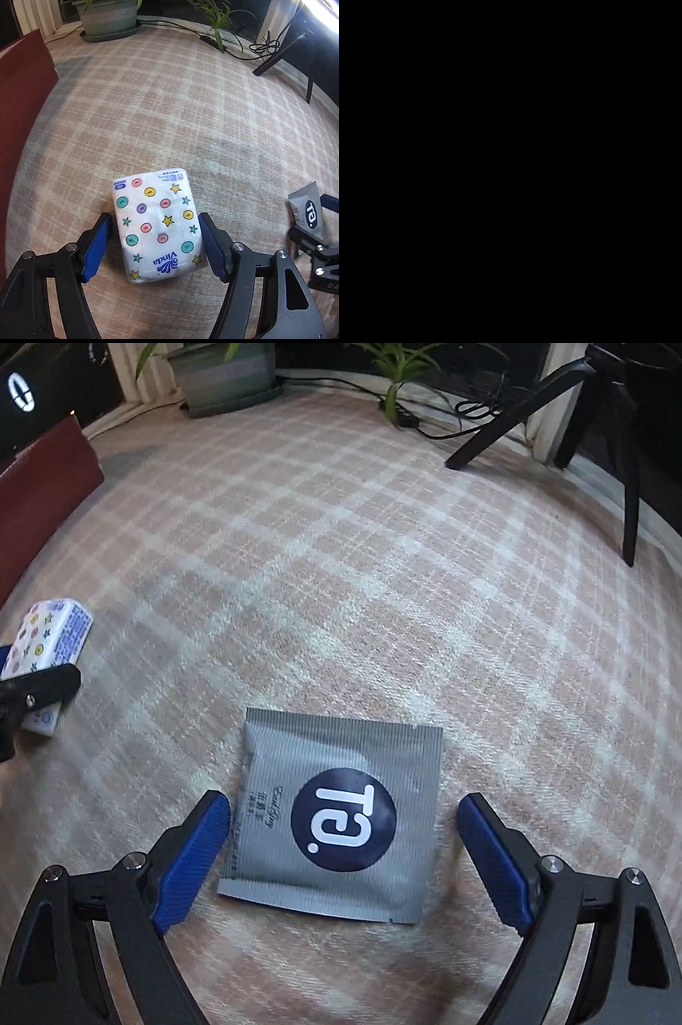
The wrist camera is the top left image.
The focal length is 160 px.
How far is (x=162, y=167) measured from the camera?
0.142m

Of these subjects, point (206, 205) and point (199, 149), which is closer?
point (206, 205)

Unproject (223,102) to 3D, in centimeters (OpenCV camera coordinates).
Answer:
(7.2, -8.8, 19.0)

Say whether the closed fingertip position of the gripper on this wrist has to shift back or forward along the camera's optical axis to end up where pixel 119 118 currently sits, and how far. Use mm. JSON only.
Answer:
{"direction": "forward", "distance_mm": 30}

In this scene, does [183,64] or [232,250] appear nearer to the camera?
[232,250]

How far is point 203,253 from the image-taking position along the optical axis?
0.306 ft

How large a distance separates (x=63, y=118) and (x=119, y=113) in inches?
2.77

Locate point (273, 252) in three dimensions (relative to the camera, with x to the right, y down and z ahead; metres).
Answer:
(0.107, 0.082, 0.121)

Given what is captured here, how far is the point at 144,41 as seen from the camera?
251 millimetres

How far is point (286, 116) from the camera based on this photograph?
0.684 ft

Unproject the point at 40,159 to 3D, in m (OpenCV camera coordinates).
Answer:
(-0.136, -0.012, 0.130)

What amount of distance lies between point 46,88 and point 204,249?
0.266 m

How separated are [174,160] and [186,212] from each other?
5.9 cm

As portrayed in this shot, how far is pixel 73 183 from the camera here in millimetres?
126

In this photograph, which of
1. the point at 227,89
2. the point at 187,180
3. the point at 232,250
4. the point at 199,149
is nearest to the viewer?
the point at 232,250

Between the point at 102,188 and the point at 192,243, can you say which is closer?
the point at 192,243

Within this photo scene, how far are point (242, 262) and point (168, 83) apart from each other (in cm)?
20.9

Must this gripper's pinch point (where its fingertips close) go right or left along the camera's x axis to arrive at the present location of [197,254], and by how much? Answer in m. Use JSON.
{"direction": "right", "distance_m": 0.031}

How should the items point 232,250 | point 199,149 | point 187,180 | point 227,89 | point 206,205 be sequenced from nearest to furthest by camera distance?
point 232,250 → point 187,180 → point 206,205 → point 199,149 → point 227,89

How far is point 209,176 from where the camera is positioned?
0.474 feet

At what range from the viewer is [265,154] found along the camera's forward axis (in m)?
0.166

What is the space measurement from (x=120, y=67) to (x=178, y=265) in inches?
10.05

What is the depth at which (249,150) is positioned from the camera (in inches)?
6.43

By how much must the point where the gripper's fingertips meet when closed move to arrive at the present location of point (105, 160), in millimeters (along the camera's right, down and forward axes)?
(-46, -46, 9)

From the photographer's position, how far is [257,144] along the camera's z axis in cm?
16.9

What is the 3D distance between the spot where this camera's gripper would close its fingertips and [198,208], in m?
0.037

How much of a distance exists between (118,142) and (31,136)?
119mm
